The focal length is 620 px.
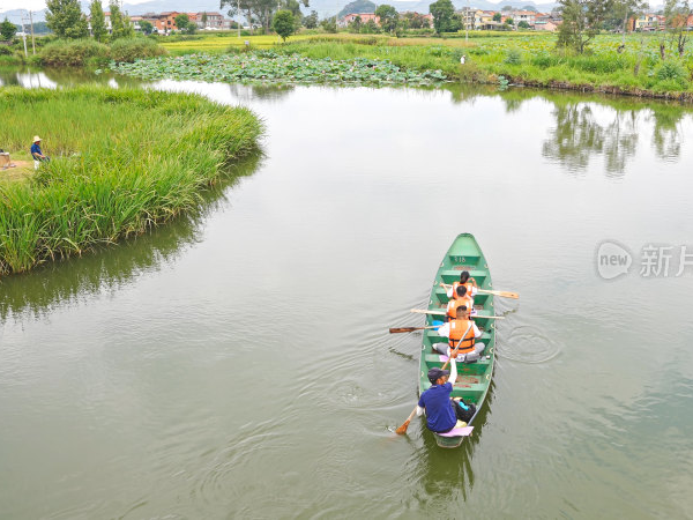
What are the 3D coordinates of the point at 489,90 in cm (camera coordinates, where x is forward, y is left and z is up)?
(3437, -809, 959)

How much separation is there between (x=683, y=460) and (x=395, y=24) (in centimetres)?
7110

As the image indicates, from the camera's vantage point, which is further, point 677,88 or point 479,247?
point 677,88

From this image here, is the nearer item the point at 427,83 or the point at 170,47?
the point at 427,83

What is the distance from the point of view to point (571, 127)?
2311 cm

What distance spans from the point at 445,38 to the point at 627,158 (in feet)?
155

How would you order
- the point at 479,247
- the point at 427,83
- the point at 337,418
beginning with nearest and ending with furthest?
the point at 337,418 < the point at 479,247 < the point at 427,83

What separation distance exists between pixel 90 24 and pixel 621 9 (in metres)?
49.5

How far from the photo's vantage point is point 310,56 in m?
47.1

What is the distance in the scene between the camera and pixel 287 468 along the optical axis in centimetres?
609

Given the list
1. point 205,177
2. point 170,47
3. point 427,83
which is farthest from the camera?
point 170,47

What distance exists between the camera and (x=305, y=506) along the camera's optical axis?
18.5 ft

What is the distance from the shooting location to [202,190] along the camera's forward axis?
15.5 meters

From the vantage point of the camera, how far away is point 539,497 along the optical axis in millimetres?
5620

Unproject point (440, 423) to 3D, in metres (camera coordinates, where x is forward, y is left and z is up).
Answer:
(5.84, -0.90, -1.57)

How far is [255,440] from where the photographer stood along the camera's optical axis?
6.48 meters

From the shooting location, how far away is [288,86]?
126 feet

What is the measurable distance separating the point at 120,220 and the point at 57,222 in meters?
1.11

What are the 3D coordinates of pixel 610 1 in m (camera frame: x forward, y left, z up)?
(35.93, -15.86, 15.52)

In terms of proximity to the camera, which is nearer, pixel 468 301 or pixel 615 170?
pixel 468 301

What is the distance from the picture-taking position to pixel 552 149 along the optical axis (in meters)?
19.5

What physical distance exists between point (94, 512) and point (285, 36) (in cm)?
5721

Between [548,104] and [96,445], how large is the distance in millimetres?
26687
